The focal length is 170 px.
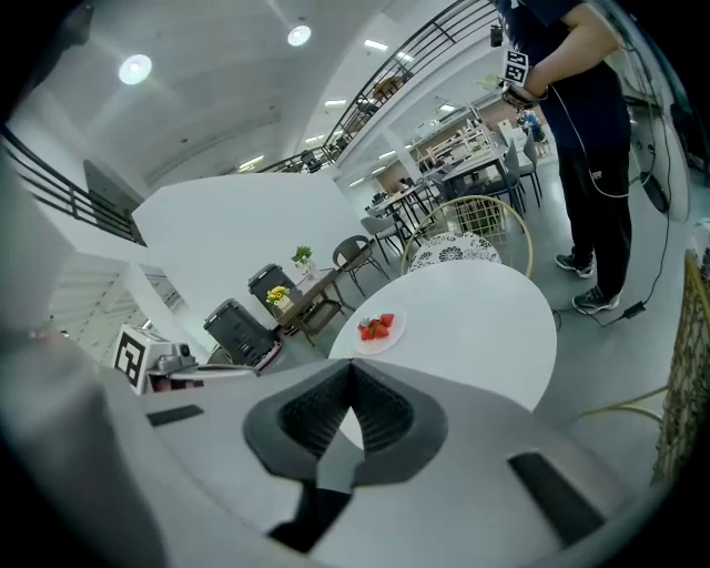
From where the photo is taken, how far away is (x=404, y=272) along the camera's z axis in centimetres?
79.8

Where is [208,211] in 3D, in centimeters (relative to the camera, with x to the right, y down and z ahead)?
(-253.0, -123.2, 226.8)

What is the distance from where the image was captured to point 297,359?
187.5 cm

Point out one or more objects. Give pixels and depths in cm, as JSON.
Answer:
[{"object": "plate", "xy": [383, 345], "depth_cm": 36.5}]

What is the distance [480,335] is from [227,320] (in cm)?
260.7

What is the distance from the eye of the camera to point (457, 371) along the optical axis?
0.22 meters

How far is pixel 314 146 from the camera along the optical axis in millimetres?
5453

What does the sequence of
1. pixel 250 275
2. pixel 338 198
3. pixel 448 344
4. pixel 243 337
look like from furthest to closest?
pixel 338 198 > pixel 250 275 > pixel 243 337 > pixel 448 344

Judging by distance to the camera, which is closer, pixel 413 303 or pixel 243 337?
pixel 413 303

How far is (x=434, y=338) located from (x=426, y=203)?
135.68 inches

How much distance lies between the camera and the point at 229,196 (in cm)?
244.7

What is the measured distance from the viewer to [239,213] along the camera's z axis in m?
2.53

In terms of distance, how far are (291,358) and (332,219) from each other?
274.5 centimetres

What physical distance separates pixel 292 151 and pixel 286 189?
170.75 inches

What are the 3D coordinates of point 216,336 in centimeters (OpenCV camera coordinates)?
(-184.2, 74.0, 185.3)

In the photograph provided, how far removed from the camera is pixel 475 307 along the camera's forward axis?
0.29 m

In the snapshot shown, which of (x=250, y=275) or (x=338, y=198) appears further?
(x=338, y=198)

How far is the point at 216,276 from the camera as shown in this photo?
7.568 feet
